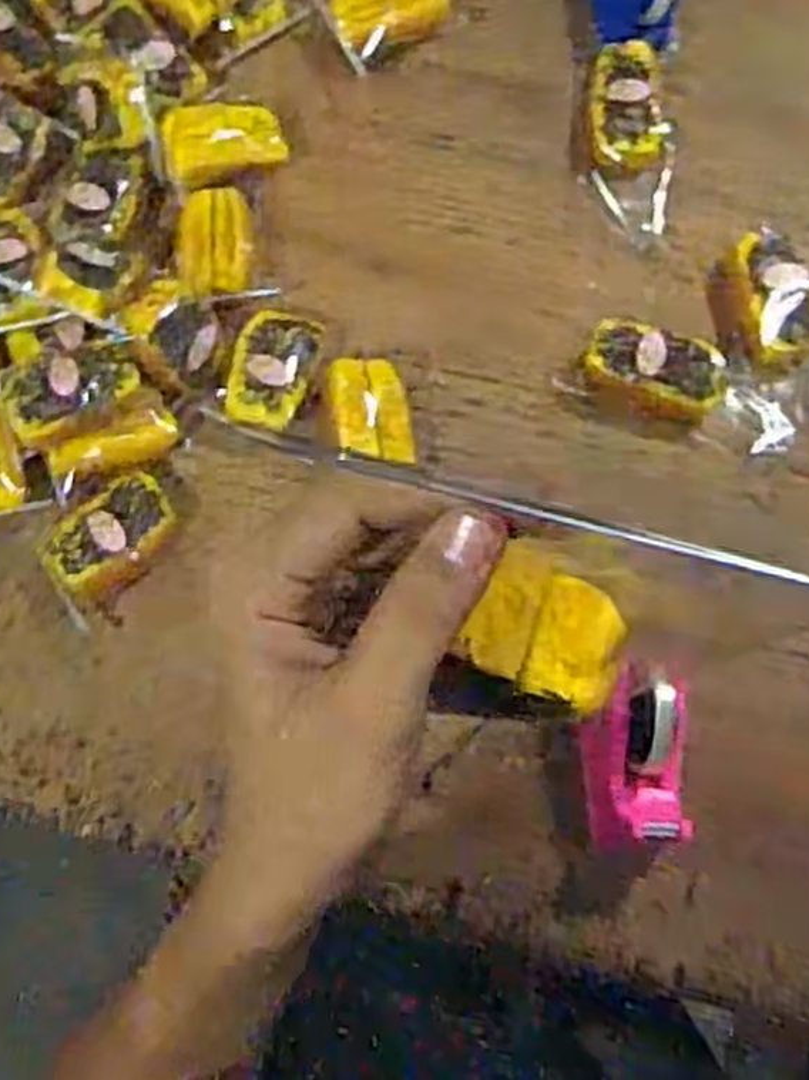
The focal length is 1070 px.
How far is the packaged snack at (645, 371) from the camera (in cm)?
95.7
